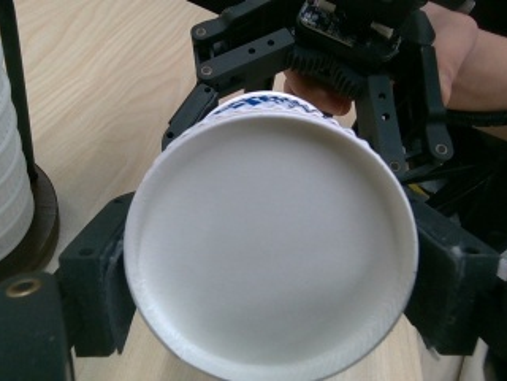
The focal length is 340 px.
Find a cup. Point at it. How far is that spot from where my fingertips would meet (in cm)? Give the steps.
Where the fingertips would meet: pixel (257, 213), depth ≈ 11.4 cm
Cup: pixel (271, 238), depth ≈ 6.9 cm
Ahead = object depth - fingertip depth = 6.9 - 11.4 = -4.5 cm
Right of the fingertips ≈ -0.1 cm
Down from the fingertips ≈ 0.2 cm
Distance = √(ahead² + right² + down²) = √((-4.5)² + (-0.1)² + 0.2²) = 4.5 cm
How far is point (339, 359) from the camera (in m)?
0.068
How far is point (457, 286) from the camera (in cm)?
6.7
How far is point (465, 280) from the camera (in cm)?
6.6
